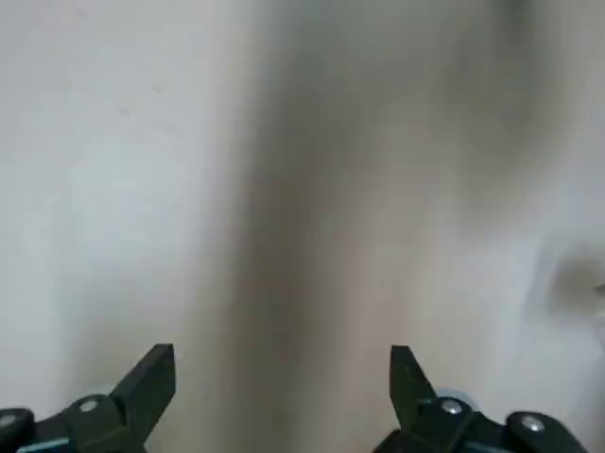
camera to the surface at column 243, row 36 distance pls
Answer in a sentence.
It's about 39.6 cm away.
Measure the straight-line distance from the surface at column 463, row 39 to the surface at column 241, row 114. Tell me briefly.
27.4 cm or so.
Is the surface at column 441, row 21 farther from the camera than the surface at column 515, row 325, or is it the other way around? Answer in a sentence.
My answer is the surface at column 515, row 325.
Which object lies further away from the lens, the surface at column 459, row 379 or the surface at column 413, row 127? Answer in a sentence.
The surface at column 459, row 379 lies farther out.
